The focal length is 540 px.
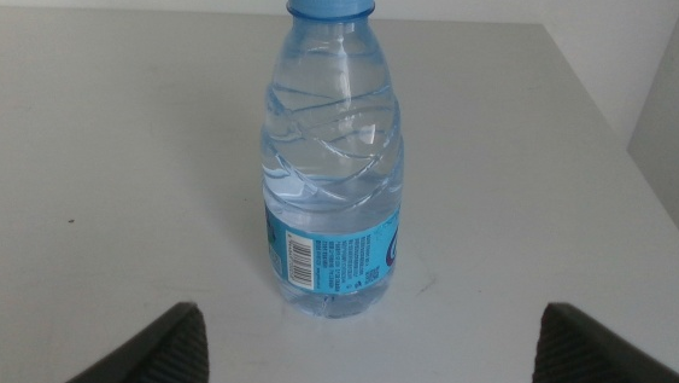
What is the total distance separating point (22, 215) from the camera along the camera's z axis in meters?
0.337

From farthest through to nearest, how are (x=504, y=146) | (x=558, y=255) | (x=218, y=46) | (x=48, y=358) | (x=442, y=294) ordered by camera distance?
(x=218, y=46) > (x=504, y=146) > (x=558, y=255) > (x=442, y=294) > (x=48, y=358)

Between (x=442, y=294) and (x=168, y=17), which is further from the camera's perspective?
(x=168, y=17)

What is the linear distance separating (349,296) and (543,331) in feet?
0.526

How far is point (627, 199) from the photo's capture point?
0.369 metres

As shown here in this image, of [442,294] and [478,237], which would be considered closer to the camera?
[442,294]

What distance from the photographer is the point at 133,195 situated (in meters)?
0.355

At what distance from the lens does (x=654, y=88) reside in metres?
0.641

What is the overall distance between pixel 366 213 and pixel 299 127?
50 millimetres

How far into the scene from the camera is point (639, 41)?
617 millimetres

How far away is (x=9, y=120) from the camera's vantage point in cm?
41.9

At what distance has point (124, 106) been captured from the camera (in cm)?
44.0

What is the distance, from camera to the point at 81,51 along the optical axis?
1.692 feet

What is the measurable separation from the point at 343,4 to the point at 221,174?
0.208 m

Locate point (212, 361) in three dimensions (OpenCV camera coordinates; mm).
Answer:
(-60, 81, 261)

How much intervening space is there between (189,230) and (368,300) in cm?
12.2

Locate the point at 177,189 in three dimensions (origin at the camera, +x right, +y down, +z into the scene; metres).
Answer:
(-0.107, -0.002, 0.362)

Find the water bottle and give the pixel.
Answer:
(332, 168)
